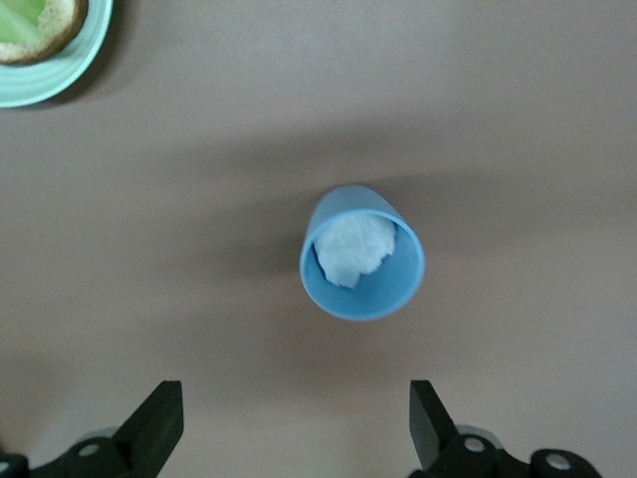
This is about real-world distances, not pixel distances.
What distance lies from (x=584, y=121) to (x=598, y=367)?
269 mm

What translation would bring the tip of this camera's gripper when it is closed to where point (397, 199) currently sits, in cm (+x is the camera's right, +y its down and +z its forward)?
(7.6, -10.0, 16.9)

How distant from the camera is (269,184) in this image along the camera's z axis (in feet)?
1.069

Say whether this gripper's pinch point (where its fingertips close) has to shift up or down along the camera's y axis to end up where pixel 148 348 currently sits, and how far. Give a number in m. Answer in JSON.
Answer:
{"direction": "down", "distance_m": 0.045}

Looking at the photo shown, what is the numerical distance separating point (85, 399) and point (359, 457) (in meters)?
0.321

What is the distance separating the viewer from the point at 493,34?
28.2 centimetres

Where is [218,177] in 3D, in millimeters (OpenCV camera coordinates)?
(-86, -55, 323)

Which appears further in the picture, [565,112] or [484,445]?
[565,112]

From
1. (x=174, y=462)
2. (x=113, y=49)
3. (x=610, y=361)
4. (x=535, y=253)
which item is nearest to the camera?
(x=113, y=49)

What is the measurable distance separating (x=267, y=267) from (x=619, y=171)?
1.040 feet

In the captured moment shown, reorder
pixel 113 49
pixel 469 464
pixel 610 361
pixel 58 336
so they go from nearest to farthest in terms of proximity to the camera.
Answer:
pixel 469 464 → pixel 113 49 → pixel 58 336 → pixel 610 361

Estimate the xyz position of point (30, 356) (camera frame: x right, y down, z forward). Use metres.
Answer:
(-0.300, 0.116, 0.394)

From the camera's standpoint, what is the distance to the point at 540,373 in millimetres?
415

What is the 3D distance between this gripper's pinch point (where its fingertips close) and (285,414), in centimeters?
30.0

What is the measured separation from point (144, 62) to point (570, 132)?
0.340 m

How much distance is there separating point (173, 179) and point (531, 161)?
30.1 centimetres

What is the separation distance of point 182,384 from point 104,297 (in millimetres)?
125

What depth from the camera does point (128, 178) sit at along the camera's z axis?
1.054 ft

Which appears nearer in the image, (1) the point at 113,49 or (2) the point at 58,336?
(1) the point at 113,49

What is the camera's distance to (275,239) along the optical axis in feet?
1.136

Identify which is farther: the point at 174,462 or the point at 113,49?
the point at 174,462

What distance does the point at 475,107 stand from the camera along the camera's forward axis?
30.3 cm

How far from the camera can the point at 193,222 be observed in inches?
13.32

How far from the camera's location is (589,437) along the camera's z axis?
456mm

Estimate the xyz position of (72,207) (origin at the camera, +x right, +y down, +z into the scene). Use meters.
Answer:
(-0.215, -0.031, 0.330)

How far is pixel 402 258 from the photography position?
0.286 m

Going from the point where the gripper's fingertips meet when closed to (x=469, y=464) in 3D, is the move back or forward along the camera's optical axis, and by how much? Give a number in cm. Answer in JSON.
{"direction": "back", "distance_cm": 6.8}
